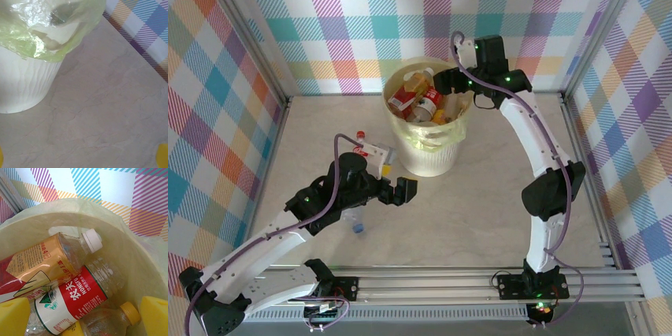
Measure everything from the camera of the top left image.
[request] Alignment to the yellow-green liner @ (33, 35), two components please: lateral and vertical. Measure in cm. Roughly is fine. Say it as you would aloud.
[reply] Left: four centimetres, up: six centimetres.
[request] How far must the end effector move forward until its tips are level with the yellow-green liner @ (33, 35), in cm? Roughly is fine. Say it as you would aloud.
[reply] Nine centimetres.
